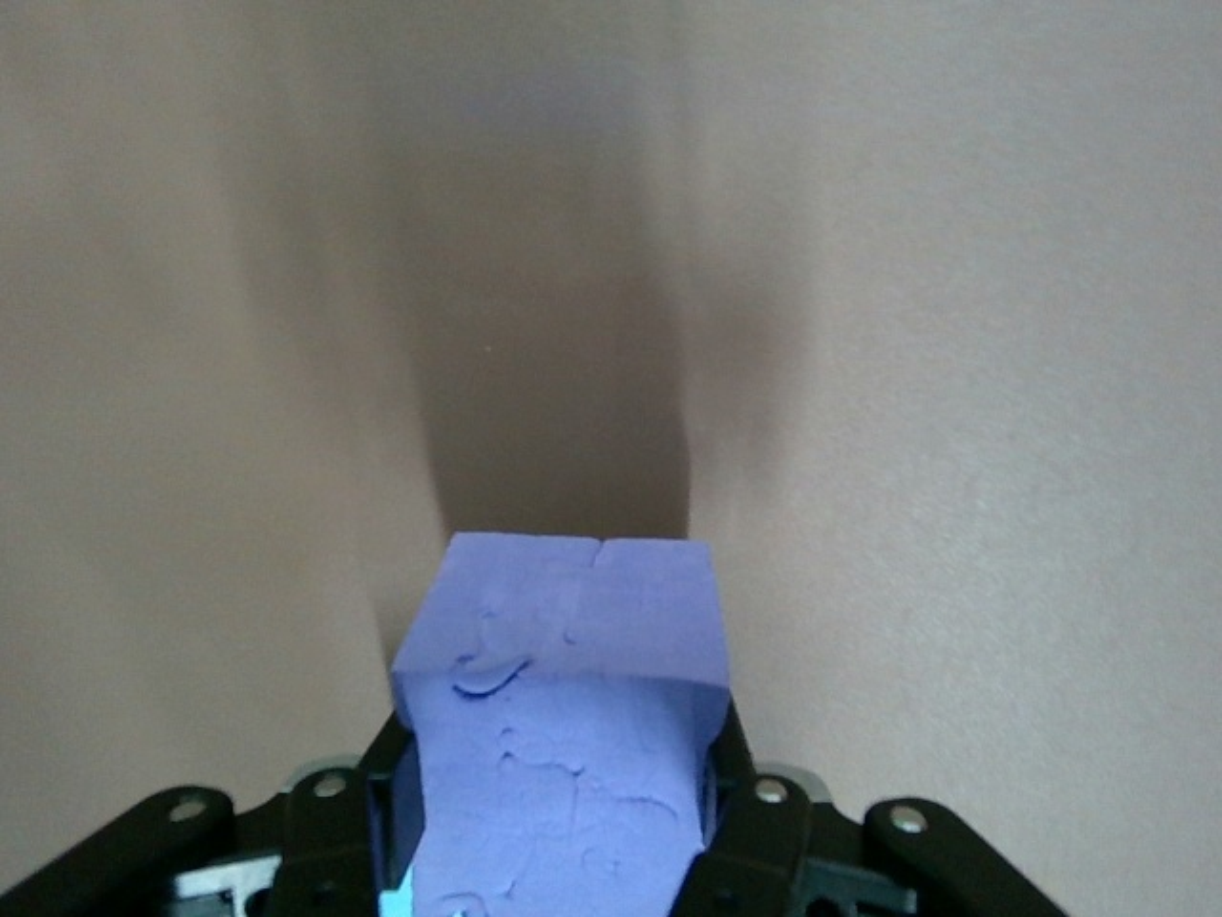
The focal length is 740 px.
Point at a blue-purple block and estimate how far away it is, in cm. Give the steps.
Position in the image: (562, 669)
Opposite edges: (409, 725), (720, 725)
Apparent size = 720 - 409 = 311 px
Real size ≈ 5.6 cm
Distance from the camera = focal length * real size / apparent size = 740 * 5.6 / 311 = 13.3 cm
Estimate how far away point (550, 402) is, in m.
0.198
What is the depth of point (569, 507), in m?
0.207
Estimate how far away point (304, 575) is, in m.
0.234
